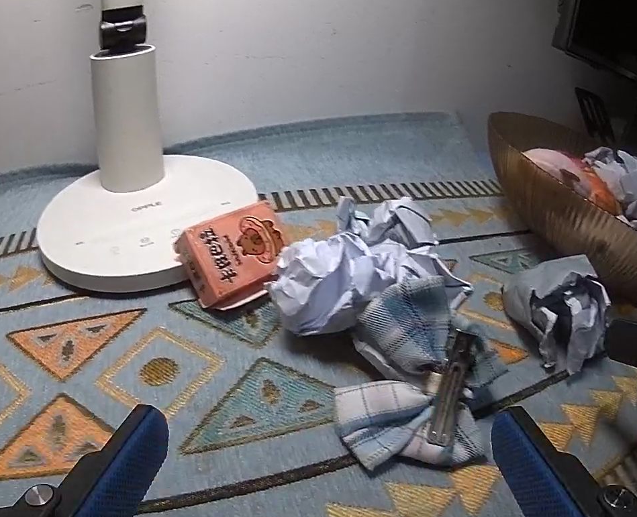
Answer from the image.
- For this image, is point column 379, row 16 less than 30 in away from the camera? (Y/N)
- Y.
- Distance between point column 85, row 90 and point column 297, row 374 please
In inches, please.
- 11.4 in.
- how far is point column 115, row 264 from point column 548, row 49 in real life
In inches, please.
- 20.1 in.
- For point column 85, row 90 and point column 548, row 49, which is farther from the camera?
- Point column 548, row 49.
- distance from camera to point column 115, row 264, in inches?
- 8.3 in.
